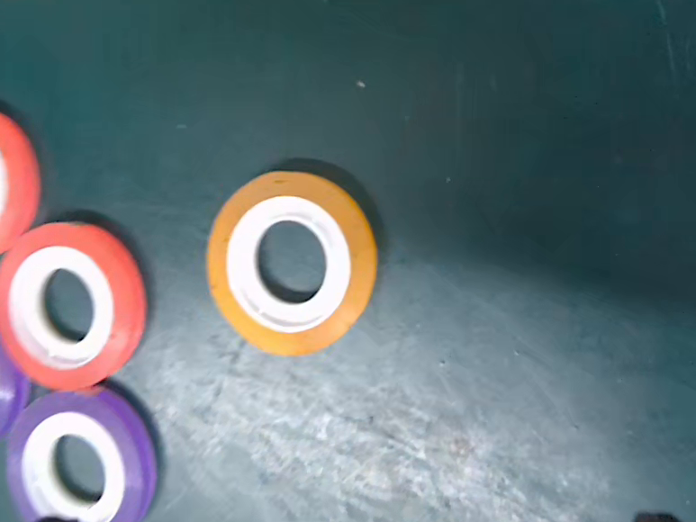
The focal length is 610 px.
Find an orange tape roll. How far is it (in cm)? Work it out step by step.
Position in the image: (283, 327)
Opposite edges: (229, 199), (353, 323)
Apparent size = √((353 - 229)² + (323 - 199)²) = 175 px
Physical size ≈ 5.4 cm
Depth = focal length × physical size / apparent size = 610 × 5.4 / 175 = 18.8 cm
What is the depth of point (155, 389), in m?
0.213
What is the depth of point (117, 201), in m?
0.212
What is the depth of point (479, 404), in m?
0.189
